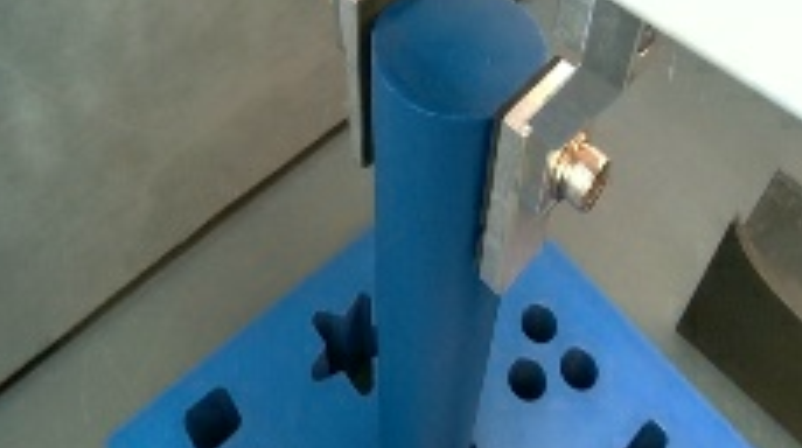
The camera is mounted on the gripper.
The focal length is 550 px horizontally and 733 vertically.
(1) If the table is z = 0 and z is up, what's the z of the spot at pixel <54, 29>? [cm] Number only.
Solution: 10
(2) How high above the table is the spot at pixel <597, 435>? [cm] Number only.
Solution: 5
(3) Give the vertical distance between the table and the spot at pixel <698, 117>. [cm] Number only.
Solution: 0
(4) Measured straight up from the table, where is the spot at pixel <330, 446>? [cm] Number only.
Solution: 5
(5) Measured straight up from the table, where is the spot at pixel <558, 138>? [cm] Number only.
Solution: 20
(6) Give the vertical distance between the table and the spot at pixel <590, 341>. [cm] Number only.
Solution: 5
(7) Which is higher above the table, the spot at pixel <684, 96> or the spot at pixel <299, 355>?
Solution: spot at pixel <299, 355>
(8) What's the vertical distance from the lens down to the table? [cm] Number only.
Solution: 28
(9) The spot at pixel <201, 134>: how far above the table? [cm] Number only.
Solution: 4
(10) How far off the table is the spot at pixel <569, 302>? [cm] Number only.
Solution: 5
